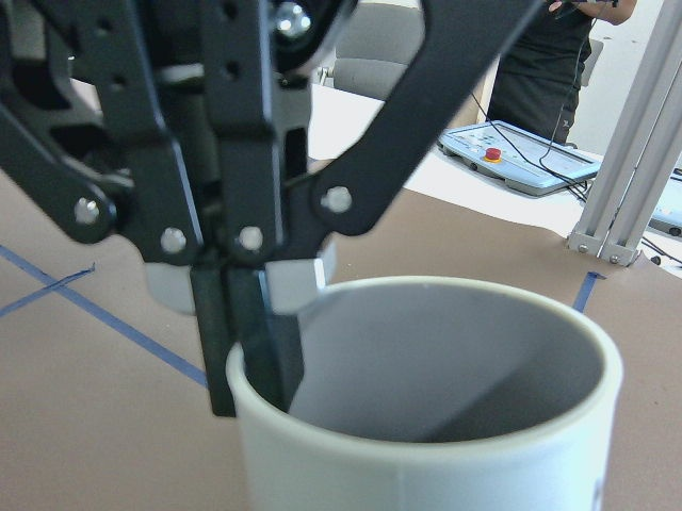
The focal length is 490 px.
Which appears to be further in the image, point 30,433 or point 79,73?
point 30,433

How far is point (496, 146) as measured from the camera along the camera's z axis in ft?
3.401

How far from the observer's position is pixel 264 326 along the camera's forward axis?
0.110m

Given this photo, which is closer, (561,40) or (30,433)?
(30,433)

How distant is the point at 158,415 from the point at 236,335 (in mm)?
258

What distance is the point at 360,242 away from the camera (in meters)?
0.545

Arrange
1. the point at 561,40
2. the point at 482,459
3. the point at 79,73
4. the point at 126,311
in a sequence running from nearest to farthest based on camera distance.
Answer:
the point at 482,459 < the point at 79,73 < the point at 126,311 < the point at 561,40

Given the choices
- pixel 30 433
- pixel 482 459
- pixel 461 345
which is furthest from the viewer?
pixel 30 433

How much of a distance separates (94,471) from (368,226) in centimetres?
28.5

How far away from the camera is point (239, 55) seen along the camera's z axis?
0.092 meters

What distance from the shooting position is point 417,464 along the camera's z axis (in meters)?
0.077

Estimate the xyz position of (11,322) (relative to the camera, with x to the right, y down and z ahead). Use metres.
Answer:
(-0.269, 0.056, 0.399)

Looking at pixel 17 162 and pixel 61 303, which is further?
pixel 61 303

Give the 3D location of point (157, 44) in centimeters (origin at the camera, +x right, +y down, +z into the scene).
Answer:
(-3.7, -4.2, 9.9)

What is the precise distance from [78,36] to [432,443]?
0.474 ft

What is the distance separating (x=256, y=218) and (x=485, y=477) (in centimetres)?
6.5

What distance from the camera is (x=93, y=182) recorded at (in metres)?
0.109

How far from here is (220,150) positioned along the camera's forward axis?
0.101 m

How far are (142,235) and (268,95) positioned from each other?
45 millimetres

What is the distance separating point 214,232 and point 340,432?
0.076 metres

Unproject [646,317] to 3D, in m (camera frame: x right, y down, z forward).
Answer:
(0.289, 0.061, 0.467)

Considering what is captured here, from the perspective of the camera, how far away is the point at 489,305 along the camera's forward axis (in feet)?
0.456

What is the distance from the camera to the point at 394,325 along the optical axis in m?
0.147
